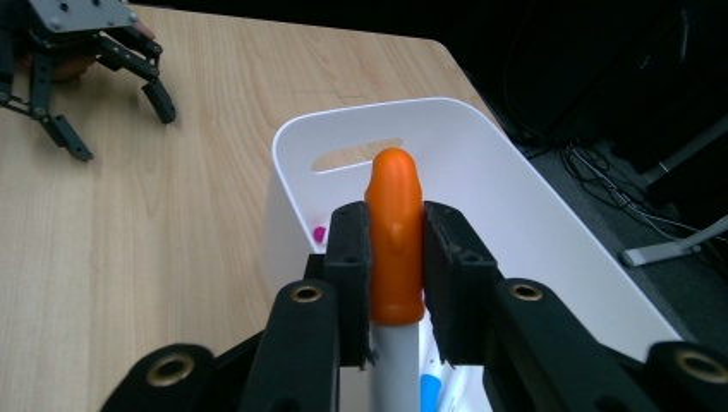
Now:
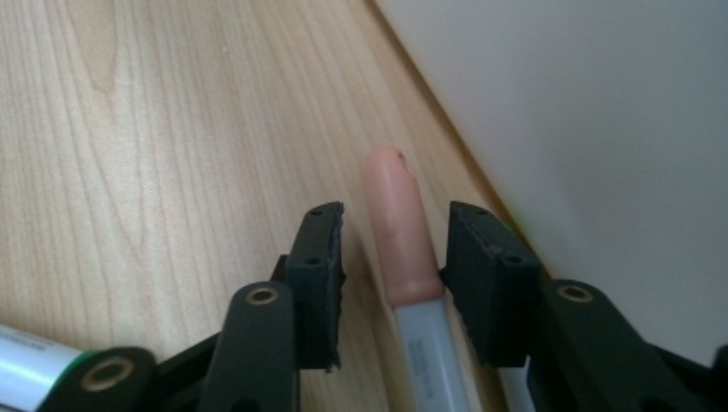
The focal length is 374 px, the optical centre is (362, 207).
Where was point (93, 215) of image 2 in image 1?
out of view
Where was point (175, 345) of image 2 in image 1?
out of view
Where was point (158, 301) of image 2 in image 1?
out of view
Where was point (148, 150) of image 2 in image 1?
out of view
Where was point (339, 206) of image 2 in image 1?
on the gripper
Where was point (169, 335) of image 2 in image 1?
out of view
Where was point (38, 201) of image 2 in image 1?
out of view
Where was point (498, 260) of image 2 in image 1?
on the gripper
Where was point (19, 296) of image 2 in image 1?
out of view
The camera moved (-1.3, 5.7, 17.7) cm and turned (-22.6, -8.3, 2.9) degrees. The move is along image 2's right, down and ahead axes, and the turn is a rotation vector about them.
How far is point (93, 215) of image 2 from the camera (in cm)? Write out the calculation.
In image 1: out of view, so can't triangulate
Estimated depth ≈ 10.7 cm
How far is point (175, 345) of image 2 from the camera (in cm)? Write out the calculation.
In image 1: out of view, so can't triangulate
Estimated depth ≈ 10.3 cm
